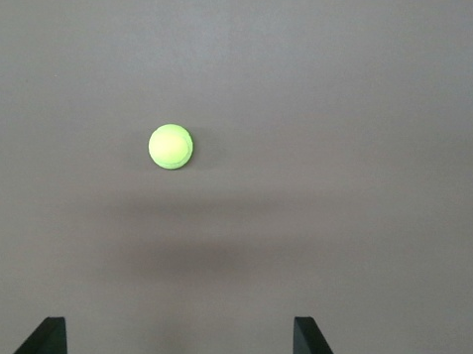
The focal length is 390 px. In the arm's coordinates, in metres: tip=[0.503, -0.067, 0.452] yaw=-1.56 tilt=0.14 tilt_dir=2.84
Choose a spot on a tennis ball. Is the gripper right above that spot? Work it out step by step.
Tennis ball: at (170, 141)
Going straight down, the gripper lands at: (211, 153)
Gap right in the picture: about -0.057 m
Gap up in the picture: about 0.027 m
Picture right, in the arm's axes = (cos(yaw), sin(yaw)) = (cos(-1.56), sin(-1.56)) = (0.011, -1.000)
Picture up, in the arm's axes = (-sin(yaw), cos(yaw)) = (1.000, 0.011)
Move = gap right * picture right + gap up * picture up = -0.057 * (0.011, -1.000) + 0.027 * (1.000, 0.011) = (0.026, 0.057) m
New position = tip + move = (0.503, -0.067) + (0.026, 0.057) = (0.529, -0.010) m
Distance to move = sqrt(0.026^2 + 0.057^2) = 0.063 m
Lined up (within 0.02 m)? 0.063 >= 0.02, so no
